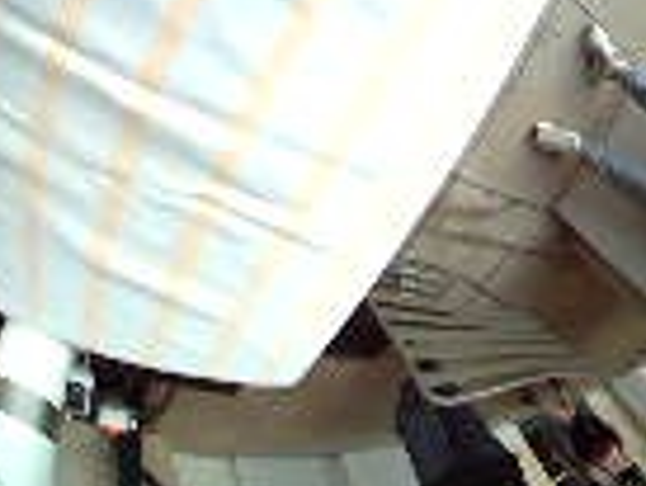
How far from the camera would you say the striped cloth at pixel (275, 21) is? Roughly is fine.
About 178 mm
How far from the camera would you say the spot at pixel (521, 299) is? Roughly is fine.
About 2001 mm
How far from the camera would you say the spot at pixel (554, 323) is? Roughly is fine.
About 2396 mm
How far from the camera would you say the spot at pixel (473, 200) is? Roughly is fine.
About 1358 mm
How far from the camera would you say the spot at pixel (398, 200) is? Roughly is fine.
About 289 mm
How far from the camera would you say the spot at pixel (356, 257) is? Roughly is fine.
About 324 mm
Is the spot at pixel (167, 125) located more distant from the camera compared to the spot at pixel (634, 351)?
No
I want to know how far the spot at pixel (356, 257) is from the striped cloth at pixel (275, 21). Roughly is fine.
About 207 mm
